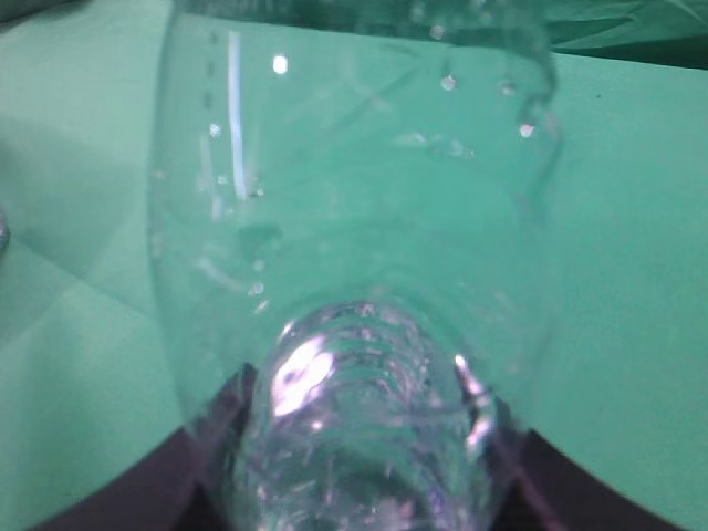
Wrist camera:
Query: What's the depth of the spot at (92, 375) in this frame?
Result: 212 millimetres
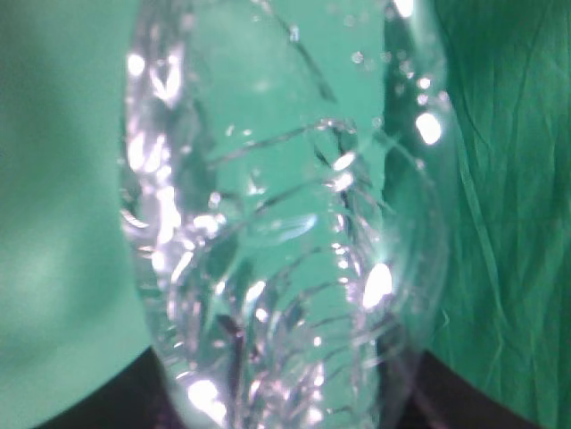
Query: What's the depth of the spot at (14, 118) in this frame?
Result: 153 millimetres
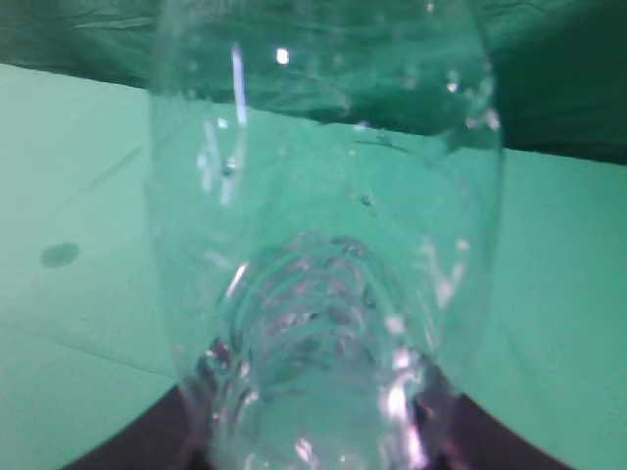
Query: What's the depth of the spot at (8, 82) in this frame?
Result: 588 millimetres
